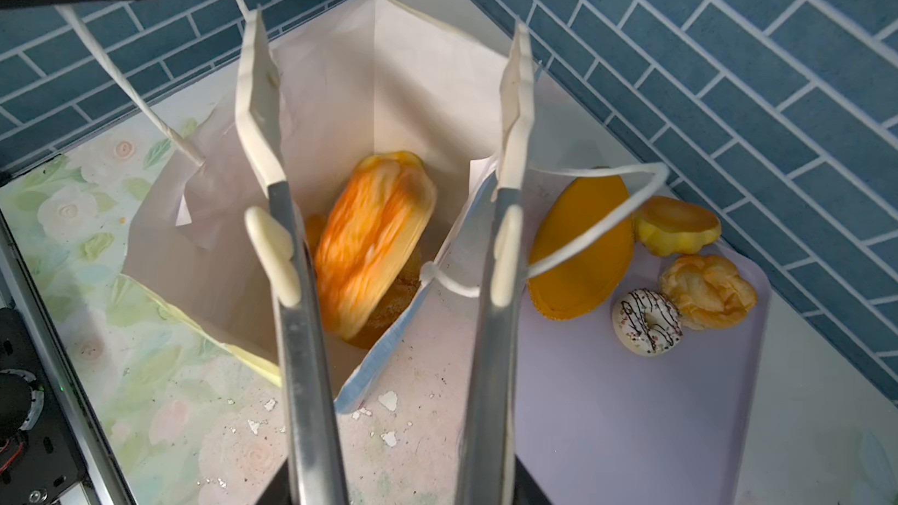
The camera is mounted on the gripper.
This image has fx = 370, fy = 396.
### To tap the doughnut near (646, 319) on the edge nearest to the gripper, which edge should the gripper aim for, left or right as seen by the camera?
left

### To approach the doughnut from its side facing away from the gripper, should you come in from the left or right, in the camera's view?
right

